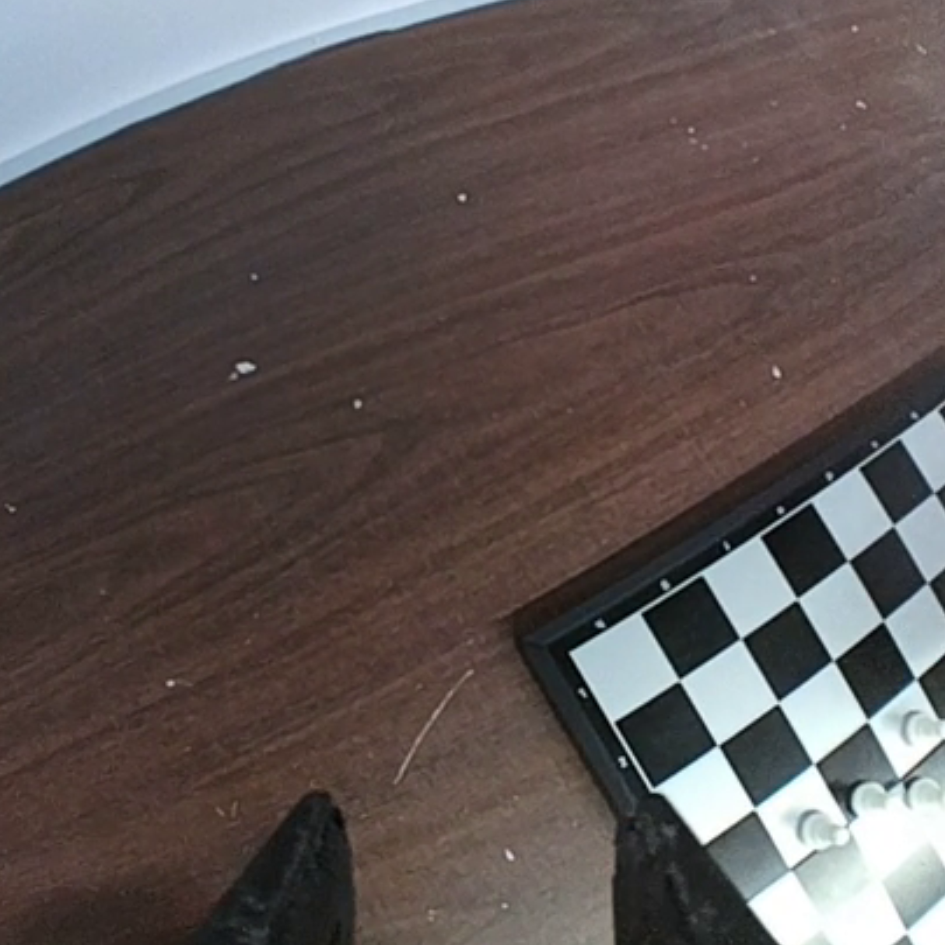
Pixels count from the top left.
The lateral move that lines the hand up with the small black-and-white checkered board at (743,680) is 10.5 cm right.
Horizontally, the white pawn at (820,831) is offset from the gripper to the right.
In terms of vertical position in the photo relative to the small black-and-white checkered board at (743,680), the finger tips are further down.
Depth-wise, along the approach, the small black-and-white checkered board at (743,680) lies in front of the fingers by 16.4 cm.
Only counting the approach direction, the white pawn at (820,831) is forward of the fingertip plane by 11.7 cm.
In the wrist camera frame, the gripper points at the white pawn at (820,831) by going down.
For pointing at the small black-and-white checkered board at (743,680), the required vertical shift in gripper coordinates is down.
